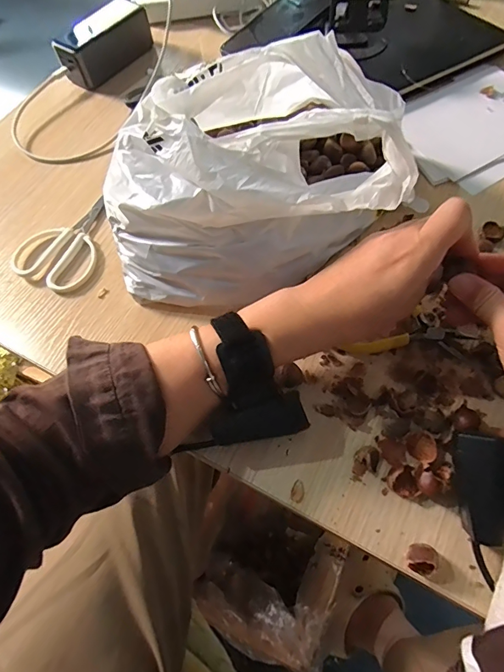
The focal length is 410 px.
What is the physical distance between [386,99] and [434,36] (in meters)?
0.258

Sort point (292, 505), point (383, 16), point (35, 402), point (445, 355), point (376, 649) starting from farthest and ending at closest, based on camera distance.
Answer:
1. point (376, 649)
2. point (383, 16)
3. point (445, 355)
4. point (292, 505)
5. point (35, 402)

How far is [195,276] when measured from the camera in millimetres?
361

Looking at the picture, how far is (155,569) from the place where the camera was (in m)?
0.459

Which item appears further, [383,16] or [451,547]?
[383,16]

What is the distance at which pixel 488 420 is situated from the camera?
0.323m

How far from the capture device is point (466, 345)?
0.349m

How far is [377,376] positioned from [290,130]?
0.206 meters

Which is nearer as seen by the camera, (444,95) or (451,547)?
(451,547)

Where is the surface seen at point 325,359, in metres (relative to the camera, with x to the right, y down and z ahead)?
(0.065, 0.020, 0.355)

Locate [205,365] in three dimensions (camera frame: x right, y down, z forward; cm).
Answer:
(-3.3, 2.1, 28.9)

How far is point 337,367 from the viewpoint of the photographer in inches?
13.92

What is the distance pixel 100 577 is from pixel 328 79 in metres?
0.535

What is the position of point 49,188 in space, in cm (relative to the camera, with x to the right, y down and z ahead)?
(-23.9, -17.4, 47.9)

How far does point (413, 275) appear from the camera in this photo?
270 mm

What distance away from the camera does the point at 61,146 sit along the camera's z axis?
0.523 meters

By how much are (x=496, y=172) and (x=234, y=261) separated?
1.033 ft

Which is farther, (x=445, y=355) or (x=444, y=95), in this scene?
(x=444, y=95)

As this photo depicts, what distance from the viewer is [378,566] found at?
83.1cm

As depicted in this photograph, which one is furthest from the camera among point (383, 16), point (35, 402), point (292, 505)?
point (383, 16)

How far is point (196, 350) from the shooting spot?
0.960ft

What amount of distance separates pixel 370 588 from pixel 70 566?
589 mm

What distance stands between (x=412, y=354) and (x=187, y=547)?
0.362 metres
